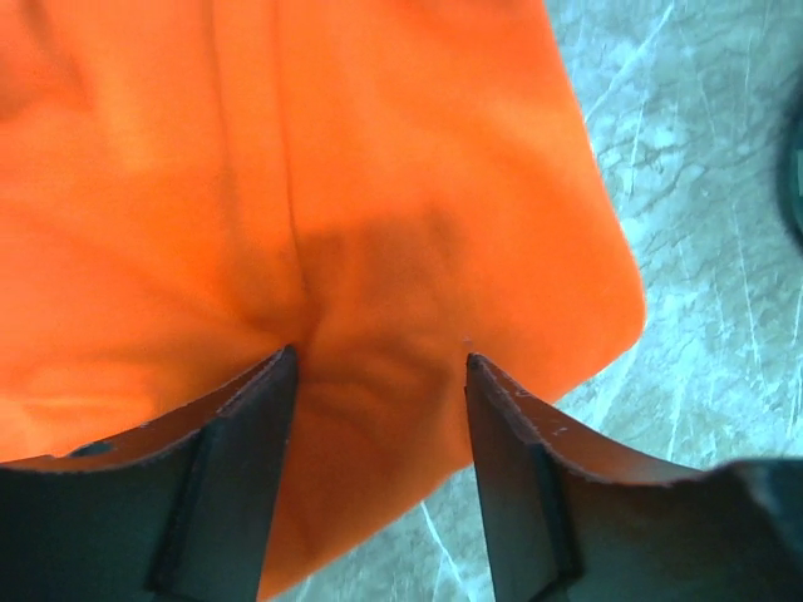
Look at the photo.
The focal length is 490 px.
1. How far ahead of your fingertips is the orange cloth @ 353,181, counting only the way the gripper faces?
Close to 4.1cm.
